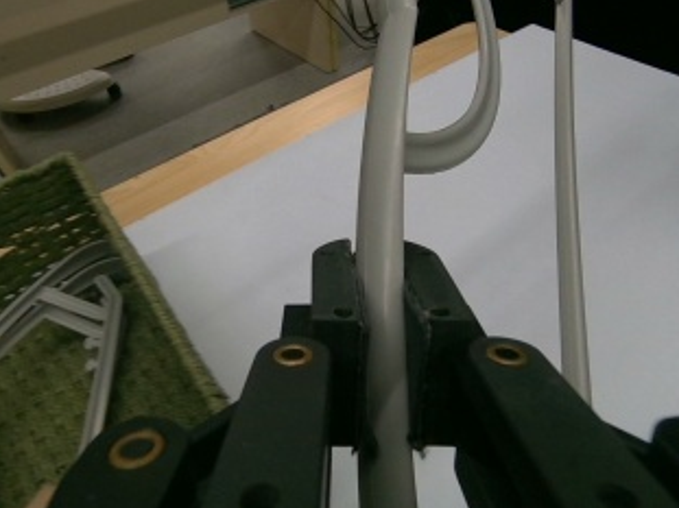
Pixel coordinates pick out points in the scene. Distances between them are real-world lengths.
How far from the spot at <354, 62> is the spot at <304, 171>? 1504 mm
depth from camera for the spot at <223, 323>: 365 mm
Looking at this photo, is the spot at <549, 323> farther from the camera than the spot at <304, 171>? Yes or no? No
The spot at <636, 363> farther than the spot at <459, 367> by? 254 mm
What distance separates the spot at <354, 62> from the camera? 1832 mm
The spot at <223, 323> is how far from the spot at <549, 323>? 244 mm
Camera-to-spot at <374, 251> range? 92 mm
